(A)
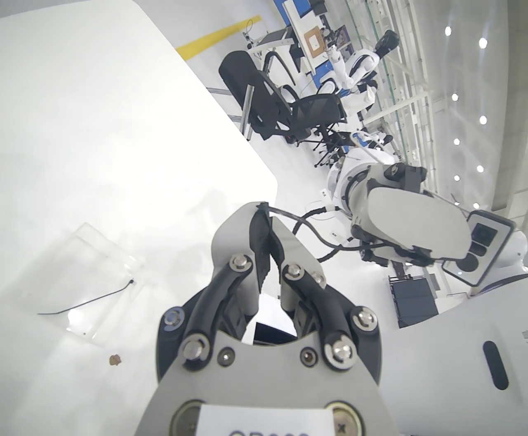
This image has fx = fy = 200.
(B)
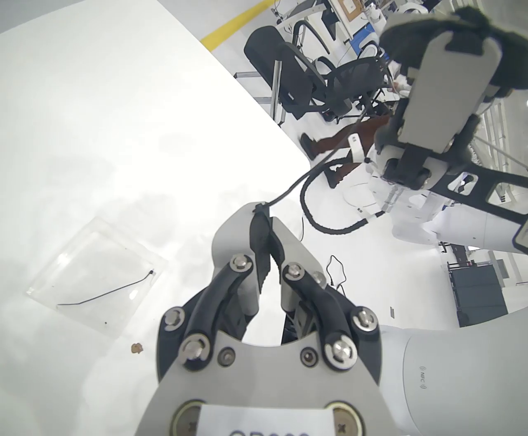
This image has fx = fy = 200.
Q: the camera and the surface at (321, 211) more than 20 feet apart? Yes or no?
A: no
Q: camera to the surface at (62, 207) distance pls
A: ~0.7 feet
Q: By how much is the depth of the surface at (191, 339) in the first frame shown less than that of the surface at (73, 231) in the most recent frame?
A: 0.5 feet
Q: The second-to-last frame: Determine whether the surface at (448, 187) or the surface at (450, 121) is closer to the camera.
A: the surface at (450, 121)
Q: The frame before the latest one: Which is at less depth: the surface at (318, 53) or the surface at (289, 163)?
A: the surface at (318, 53)
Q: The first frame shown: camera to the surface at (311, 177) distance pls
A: ~11.3 feet
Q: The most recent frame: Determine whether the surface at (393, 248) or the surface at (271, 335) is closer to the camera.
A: the surface at (271, 335)
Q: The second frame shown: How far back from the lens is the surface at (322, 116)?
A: ~9.0 feet
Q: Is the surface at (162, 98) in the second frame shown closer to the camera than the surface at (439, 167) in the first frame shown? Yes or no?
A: yes
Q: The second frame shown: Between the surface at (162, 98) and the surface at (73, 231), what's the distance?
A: ~0.9 feet
